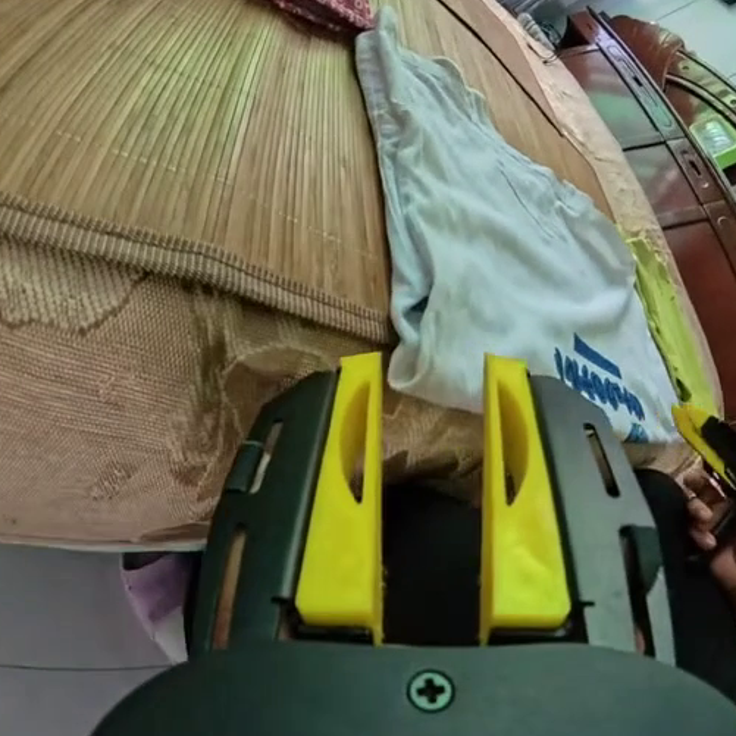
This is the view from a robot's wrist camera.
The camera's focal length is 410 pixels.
What's the distance to the point at (532, 65) from the camera position in mm?
Answer: I'd say 1195 millimeters.
How much distance separates the camera from the point at (225, 149) in mm?
Answer: Roughly 187 millimeters from the viewpoint.
Can you estimate how far the point at (532, 65) is from the point at (210, 224) in mm?
Answer: Somewhere around 1602 millimeters.
